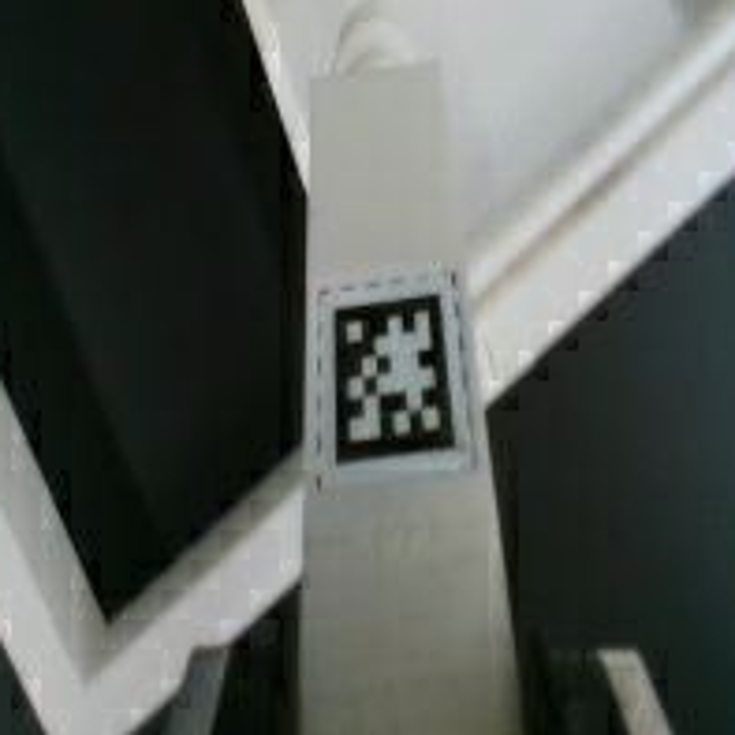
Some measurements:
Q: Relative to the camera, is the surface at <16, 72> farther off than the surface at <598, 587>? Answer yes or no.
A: no
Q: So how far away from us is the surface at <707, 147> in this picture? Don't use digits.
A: twenty-three centimetres
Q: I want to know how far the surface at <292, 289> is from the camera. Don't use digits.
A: twenty-six centimetres
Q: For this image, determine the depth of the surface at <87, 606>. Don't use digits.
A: twenty-six centimetres
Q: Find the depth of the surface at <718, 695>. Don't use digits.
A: thirty-one centimetres
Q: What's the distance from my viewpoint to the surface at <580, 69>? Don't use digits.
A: twenty-five centimetres
